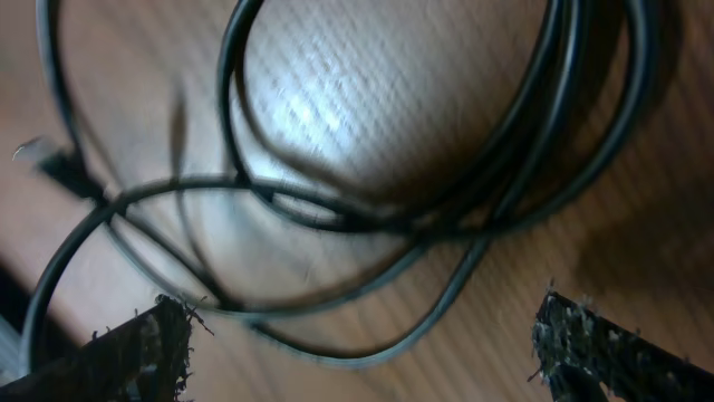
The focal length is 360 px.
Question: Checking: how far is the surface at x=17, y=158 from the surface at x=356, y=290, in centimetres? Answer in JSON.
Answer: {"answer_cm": 18.0}

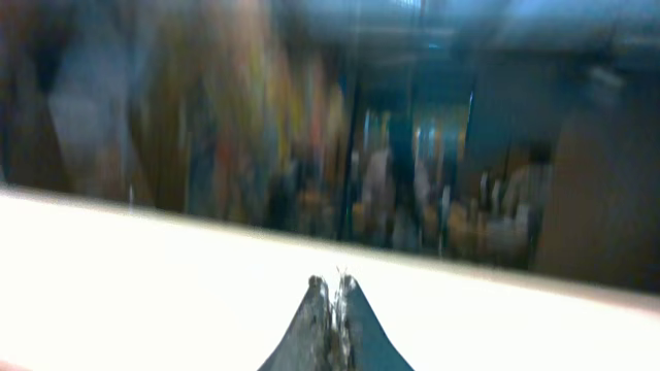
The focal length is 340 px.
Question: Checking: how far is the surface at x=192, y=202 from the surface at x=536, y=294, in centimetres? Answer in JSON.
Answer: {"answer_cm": 71.0}

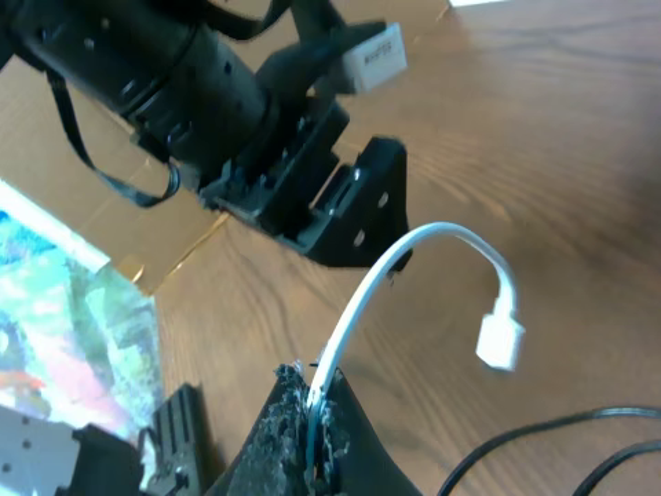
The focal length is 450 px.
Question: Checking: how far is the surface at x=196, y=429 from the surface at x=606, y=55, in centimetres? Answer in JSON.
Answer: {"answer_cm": 61.2}

